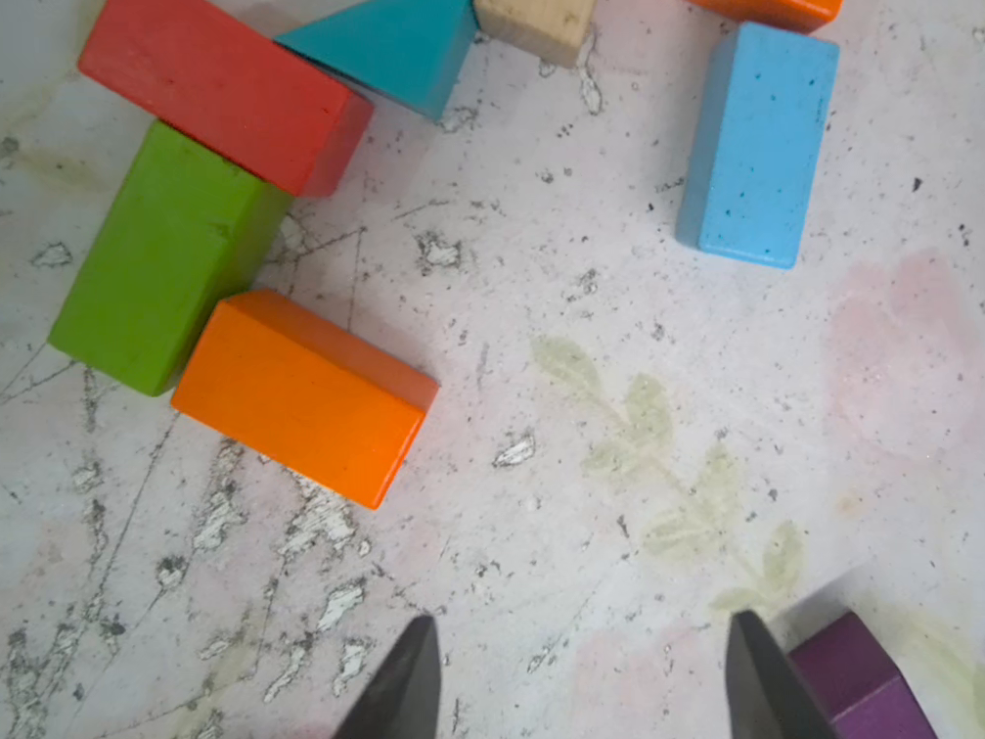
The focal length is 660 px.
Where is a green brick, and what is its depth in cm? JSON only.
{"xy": [190, 228], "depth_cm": 16.6}
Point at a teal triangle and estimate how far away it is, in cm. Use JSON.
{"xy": [398, 40], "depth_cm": 16.5}
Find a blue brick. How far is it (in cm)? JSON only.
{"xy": [770, 69], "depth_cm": 17.4}
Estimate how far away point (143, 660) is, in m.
0.206
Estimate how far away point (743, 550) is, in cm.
21.9
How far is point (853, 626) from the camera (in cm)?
21.7
